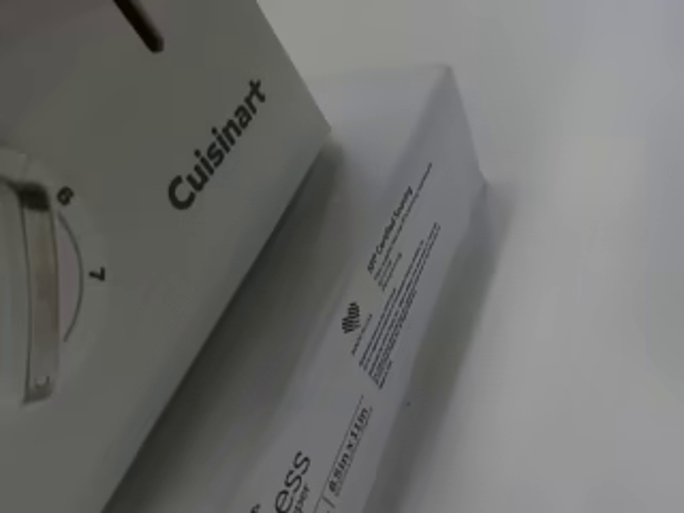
Operator: What's the length of the vector from the surface at (565, 306) to the surface at (206, 490)? A rough figure will do.
Robot: about 12 centimeters
Operator: Tell me the distance from the camera to the surface at (366, 157). A rough figure will do.
Robot: about 20 centimeters
Operator: depth of the surface at (586, 434) relative to the surface at (206, 490), how much more
A rough figure will do.
Robot: about 3 centimeters
